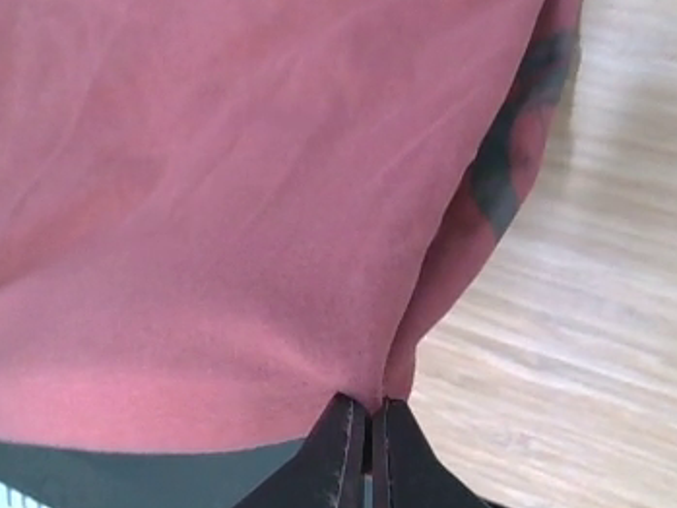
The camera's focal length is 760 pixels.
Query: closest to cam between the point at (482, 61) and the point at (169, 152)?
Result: The point at (482, 61).
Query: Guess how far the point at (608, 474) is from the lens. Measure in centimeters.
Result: 26.7 cm.
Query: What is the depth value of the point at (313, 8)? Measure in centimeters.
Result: 26.2 cm.
